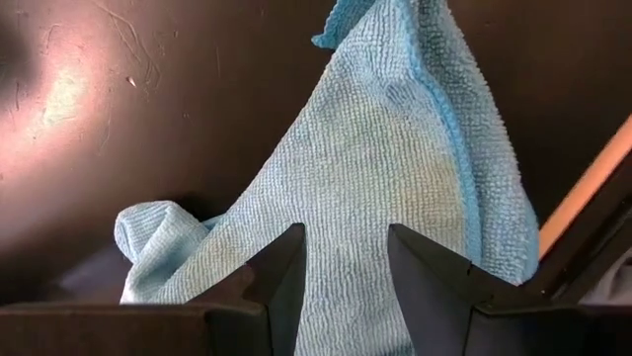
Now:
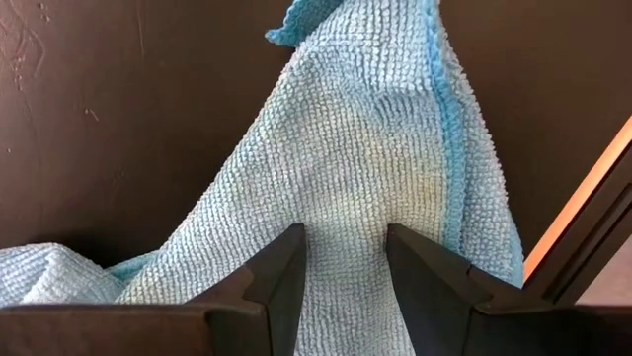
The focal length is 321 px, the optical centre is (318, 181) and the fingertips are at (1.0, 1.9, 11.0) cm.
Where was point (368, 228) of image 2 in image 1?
[389, 200]
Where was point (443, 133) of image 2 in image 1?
[440, 115]
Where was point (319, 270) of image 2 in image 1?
[344, 236]
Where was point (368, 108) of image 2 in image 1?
[383, 96]
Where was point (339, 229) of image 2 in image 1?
[364, 199]
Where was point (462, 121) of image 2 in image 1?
[455, 106]
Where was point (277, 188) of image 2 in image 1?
[316, 159]
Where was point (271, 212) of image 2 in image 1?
[308, 179]
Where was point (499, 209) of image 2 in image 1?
[513, 185]
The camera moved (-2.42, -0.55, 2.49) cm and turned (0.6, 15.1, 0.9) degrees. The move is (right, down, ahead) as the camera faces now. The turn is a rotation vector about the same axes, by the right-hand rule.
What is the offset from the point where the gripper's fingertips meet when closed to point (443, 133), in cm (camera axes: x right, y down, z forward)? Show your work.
In image 1: (440, 115)
Lens distortion: small
With the camera's turn undone = (440, 115) rotated by (-0.6, -15.1, -0.9) degrees = (349, 121)
Disparity in x = 349 - 443 = -94 px
Pixels from centre = 349 - 318 = 31 px
Depth = (focal length * move right - pixels from centre * move ahead) / disparity = (321 * (-2.42) - 31 * 2.49) / (-94) = (-776.82 - 77.19) / (-94) = -854.01 / (-94) = 9.1 cm
Right of the camera = (x - centre x) * depth / focal length = (443 - 318) * 9.1 / 321 = 3.5 cm
Down from the camera = (y - centre y) * depth / focal length = (133 - 181) * 9.1 / 321 = -1.4 cm
From the fingertips = (right, down, depth) - fingertips = (3.5, -1.4, 9.1) - (1.0, 1.9, 11.0) = (2.5, -3.3, -1.9) cm
Is that point where the fingertips would close? no
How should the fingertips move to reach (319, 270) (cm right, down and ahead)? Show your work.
In image 1: (344, 236)
Lens distortion: small
With the camera's turn undone = (344, 236) rotated by (-0.6, -15.1, -0.9) degrees = (260, 240)
Disparity in x = 260 - 319 = -59 px
Pixels from centre = 260 - 318 = -58 px
Depth = (focal length * move right - pixels from centre * move ahead) / disparity = (321 * (-2.42) - (-58) * 2.49) / (-59) = (-776.82 - (-144.42)) / (-59) = -632.4 / (-59) = 10.7 cm
Right of the camera = (x - centre x) * depth / focal length = (319 - 318) * 10.7 / 321 = 0.0 cm
Down from the camera = (y - centre y) * depth / focal length = (270 - 181) * 10.7 / 321 = 3.0 cm
From the fingertips = (right, down, depth) - fingertips = (0.0, 3.0, 10.7) - (1.0, 1.9, 11.0) = (-1.0, 1.1, -0.3) cm
Is that point where the fingertips would close? yes
